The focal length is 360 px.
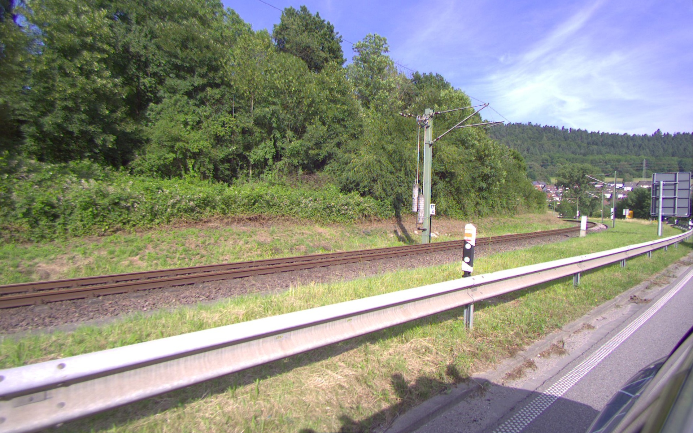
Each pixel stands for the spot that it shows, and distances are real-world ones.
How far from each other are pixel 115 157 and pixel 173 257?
2358 centimetres

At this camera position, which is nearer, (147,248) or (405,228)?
(147,248)

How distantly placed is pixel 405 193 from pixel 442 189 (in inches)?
211

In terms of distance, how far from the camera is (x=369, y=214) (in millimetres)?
26146

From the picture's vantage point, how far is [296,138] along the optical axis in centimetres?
3265

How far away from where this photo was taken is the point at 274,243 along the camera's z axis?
16888 millimetres

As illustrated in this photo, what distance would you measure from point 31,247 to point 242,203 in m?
8.75

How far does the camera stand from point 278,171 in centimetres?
3272

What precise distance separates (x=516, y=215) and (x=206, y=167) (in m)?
41.6

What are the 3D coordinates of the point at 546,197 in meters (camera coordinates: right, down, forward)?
(41.90, -2.93, 73.35)

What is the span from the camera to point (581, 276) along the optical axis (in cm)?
779

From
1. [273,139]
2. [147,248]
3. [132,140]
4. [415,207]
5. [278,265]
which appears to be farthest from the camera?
[132,140]

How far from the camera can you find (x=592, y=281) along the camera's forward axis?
7.08m

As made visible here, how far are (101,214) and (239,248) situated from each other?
5596 millimetres

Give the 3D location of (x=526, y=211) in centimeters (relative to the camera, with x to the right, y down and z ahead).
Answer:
(2893, -10, 5607)

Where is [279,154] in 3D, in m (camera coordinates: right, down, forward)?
(-6.63, -5.83, 37.87)

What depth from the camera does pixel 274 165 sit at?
3105 centimetres

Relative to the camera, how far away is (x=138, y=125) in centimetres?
2868

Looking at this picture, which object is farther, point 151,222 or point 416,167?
point 416,167

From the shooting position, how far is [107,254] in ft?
40.3

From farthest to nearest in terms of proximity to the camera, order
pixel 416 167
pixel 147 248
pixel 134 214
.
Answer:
1. pixel 416 167
2. pixel 134 214
3. pixel 147 248

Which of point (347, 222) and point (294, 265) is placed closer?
point (294, 265)

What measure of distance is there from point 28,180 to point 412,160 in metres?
24.5
